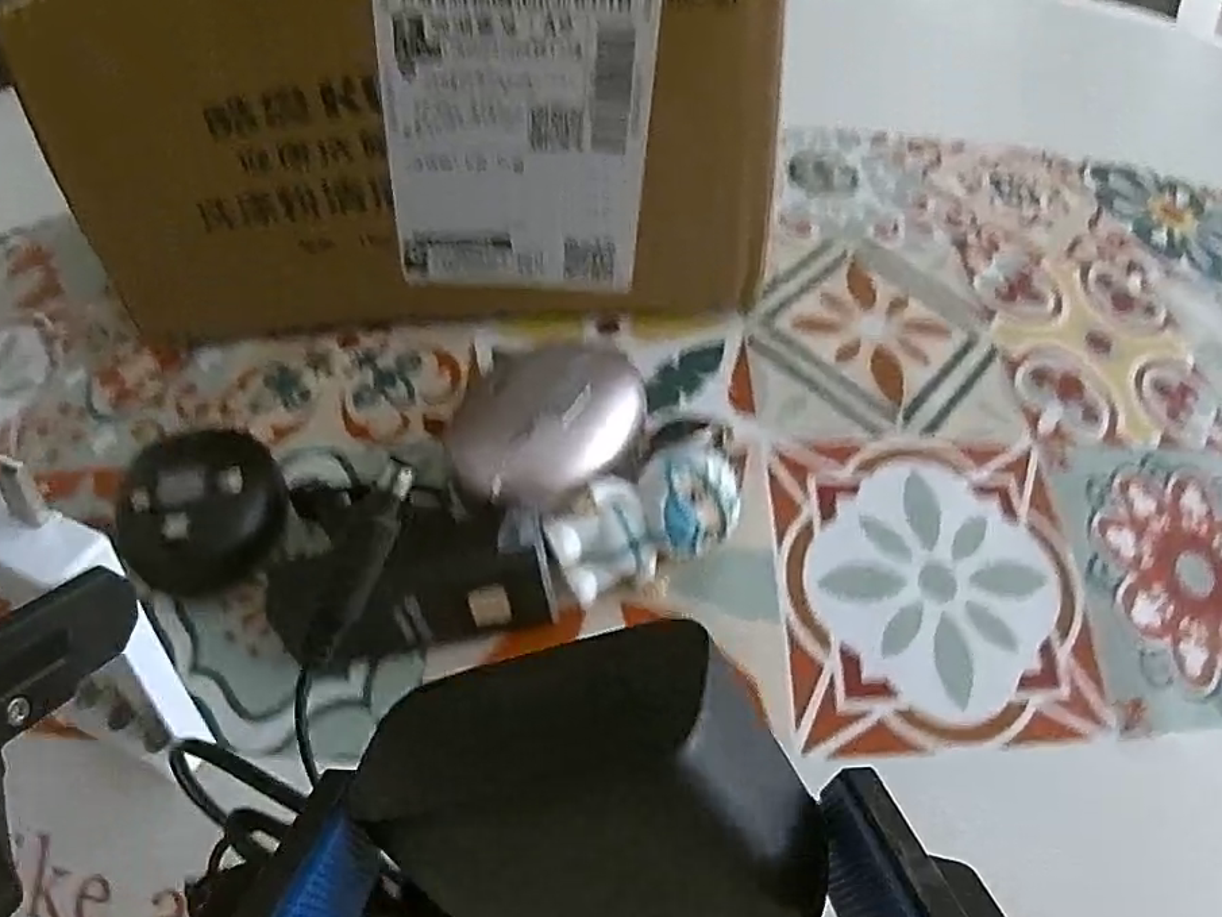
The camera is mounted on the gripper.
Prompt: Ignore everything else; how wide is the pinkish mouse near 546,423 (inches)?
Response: 2.4 inches

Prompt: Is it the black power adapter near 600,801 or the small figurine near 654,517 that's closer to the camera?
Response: I'd say the black power adapter.

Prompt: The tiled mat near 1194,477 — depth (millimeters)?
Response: About 230 millimeters.

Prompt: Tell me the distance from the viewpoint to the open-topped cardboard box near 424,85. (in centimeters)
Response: Depth: 19.8 centimeters.

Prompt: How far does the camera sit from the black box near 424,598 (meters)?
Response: 0.198 meters.

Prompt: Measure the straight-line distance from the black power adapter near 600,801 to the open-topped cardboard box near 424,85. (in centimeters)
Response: I get 19.7 centimeters.

